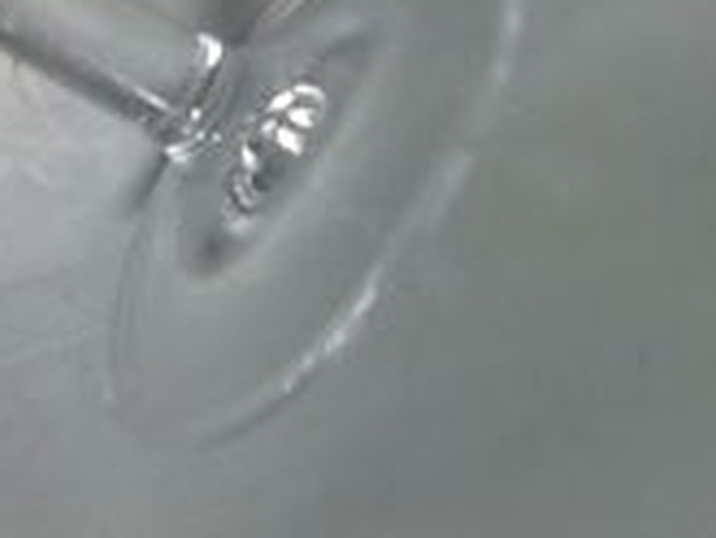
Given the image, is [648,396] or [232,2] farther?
[648,396]

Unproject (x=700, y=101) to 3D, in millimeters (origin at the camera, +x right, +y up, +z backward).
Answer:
(48, 23, -182)

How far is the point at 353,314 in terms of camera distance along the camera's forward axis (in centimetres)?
18.7

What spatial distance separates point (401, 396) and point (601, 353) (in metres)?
0.03

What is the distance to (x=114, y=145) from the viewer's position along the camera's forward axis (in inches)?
6.73

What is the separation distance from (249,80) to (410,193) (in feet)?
0.09

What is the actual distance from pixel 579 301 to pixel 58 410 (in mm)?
74

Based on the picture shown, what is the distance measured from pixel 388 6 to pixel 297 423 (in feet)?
0.20

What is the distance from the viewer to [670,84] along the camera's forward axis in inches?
7.08

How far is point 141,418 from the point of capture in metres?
0.19

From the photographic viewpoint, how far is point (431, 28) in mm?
171

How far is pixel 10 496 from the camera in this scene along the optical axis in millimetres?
190

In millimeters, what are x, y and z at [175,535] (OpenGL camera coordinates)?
(-26, -38, -197)

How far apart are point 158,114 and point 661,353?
0.272 ft

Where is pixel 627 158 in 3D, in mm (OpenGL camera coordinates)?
(38, 16, -184)

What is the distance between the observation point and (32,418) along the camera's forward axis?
18.6 cm

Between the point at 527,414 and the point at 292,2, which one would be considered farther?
the point at 527,414

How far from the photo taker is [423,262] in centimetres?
18.5

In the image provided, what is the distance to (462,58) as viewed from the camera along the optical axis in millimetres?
174

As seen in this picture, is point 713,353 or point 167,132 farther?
point 713,353

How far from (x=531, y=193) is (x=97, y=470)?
0.234 ft
